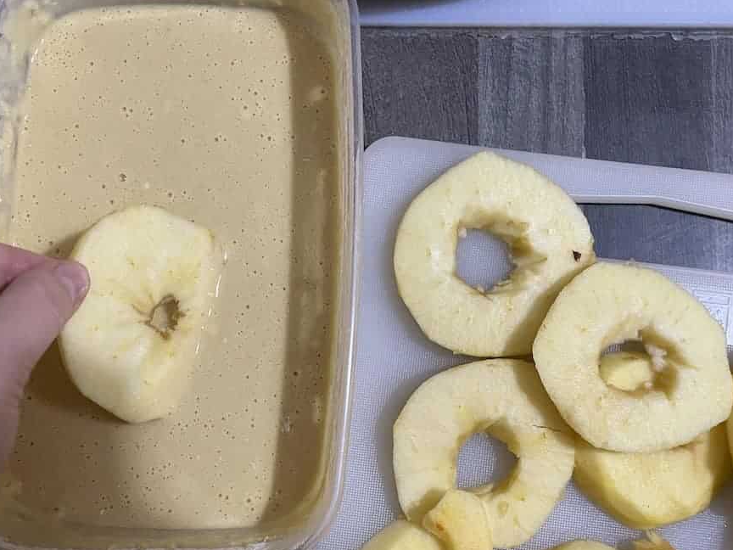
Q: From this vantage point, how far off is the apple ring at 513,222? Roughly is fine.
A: Approx. 0.42 m
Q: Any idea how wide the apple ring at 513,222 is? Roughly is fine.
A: Approx. 0.07 m
